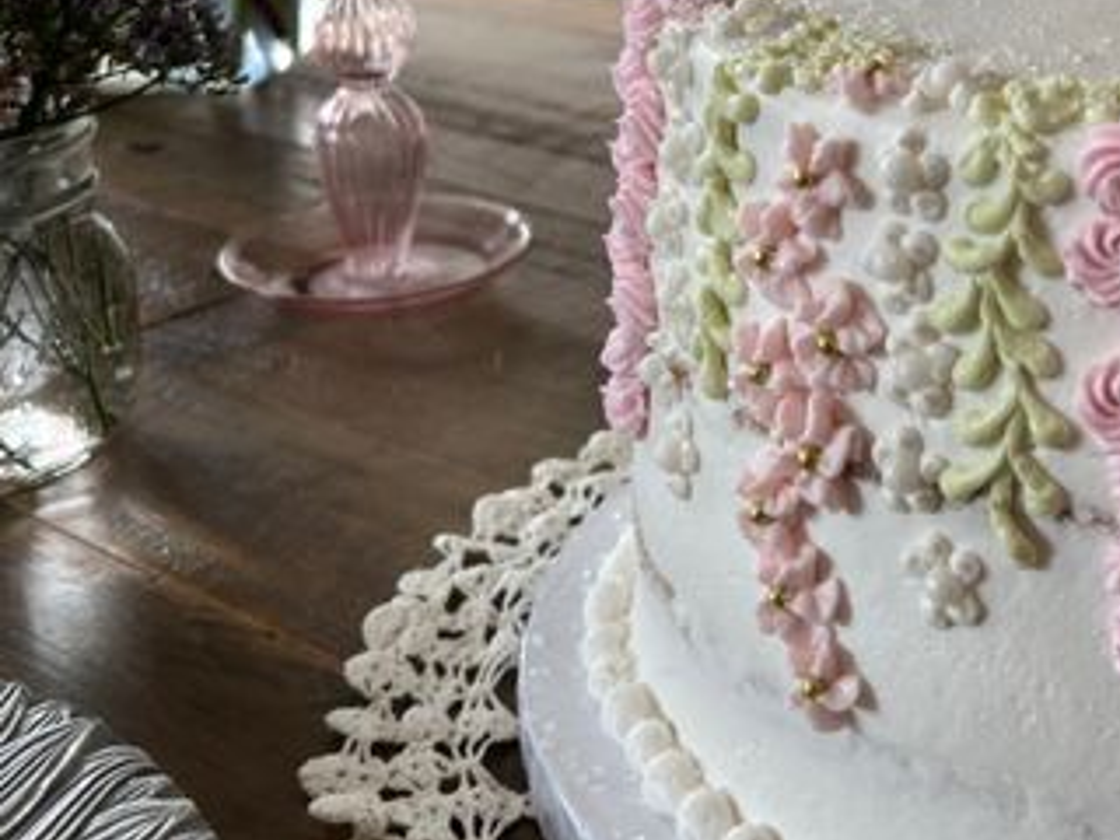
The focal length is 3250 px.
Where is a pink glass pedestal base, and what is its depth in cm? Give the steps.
Pixel: (344, 292)
Edges: (222, 274), (526, 243)
Size in the image = sqrt((526 - 222)**2 + (274 - 243)**2) = 306 px
Actual size ~ 9.7 cm
Depth = focal length * actual size / size in the image = 3250 * 9.7 / 306 = 103.0 cm
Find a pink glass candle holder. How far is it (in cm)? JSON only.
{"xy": [372, 145], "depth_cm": 99.8}
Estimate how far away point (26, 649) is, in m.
0.802
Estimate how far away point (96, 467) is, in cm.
89.1
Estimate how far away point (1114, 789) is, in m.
0.689
